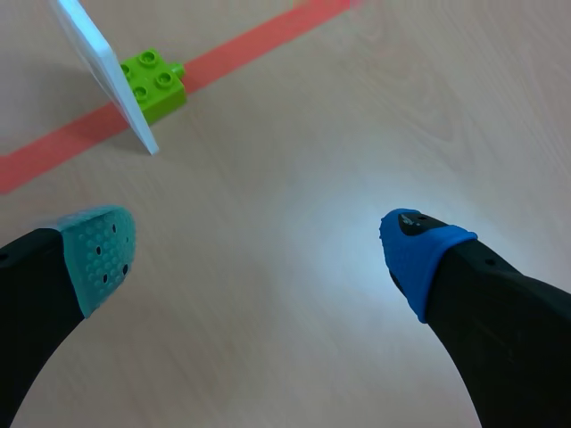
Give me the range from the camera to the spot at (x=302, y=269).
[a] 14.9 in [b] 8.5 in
[b]
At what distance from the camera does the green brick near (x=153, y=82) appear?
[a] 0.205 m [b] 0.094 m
[a]
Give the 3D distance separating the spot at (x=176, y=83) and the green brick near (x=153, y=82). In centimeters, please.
1.3 cm
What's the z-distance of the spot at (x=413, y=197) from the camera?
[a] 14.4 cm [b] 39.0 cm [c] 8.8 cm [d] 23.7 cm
[d]
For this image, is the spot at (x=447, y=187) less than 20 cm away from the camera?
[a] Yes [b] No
[b]
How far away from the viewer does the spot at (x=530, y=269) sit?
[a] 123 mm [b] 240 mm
[b]
